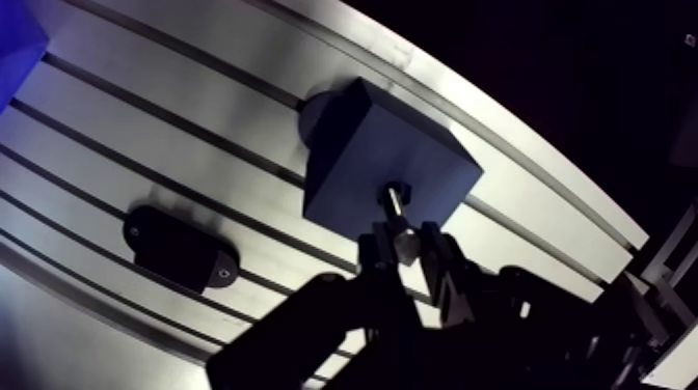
Of the point at (484, 221) and the point at (397, 133), the more distant from the viewpoint is the point at (484, 221).
The depth of the grey-blue square block at (353, 156) is 0.20 m.
The range from the camera to the point at (319, 183) is 0.21 m.
The z-distance from the camera to the point at (30, 120) is 0.25 m.
The camera is separated from the point at (532, 136) by 0.27 m.
